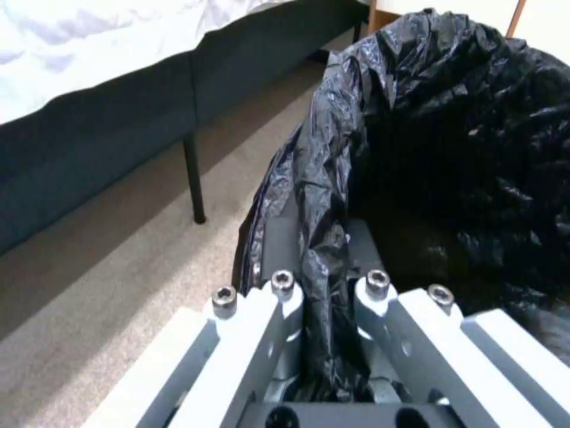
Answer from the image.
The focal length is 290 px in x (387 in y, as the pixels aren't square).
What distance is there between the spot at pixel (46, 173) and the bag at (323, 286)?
I get 40.8cm.
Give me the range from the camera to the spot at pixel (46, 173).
35.5cm or so.
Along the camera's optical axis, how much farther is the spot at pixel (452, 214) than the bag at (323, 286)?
Around 11.4cm deeper.
